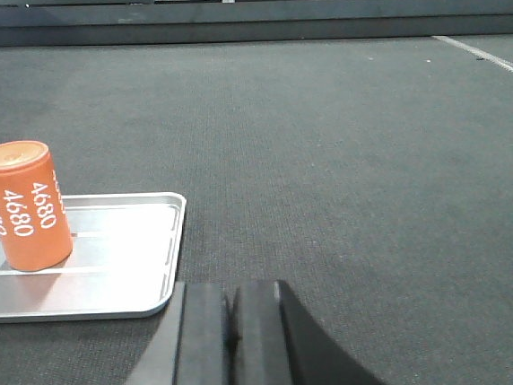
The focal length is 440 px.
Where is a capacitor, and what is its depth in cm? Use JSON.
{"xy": [23, 206], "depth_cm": 28.7}
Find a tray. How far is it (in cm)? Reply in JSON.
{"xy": [117, 269], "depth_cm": 31.2}
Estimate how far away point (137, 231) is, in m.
0.353
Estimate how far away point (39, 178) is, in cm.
28.7
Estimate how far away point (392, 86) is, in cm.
66.2
